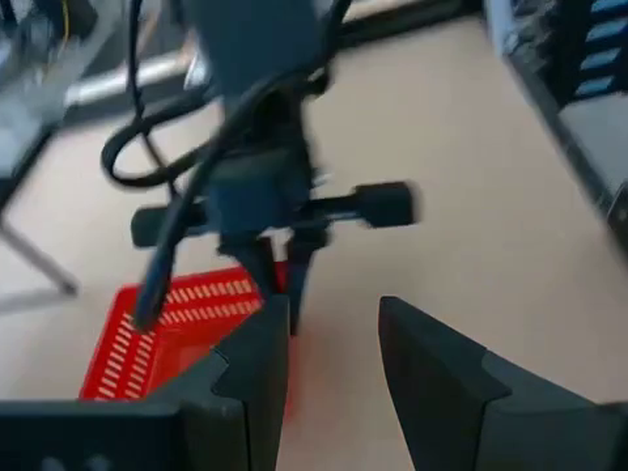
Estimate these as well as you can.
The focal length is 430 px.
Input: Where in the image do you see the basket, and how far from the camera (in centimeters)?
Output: (183, 343), 36.5 centimeters
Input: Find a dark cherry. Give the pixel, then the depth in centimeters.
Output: Dark cherry not visible.
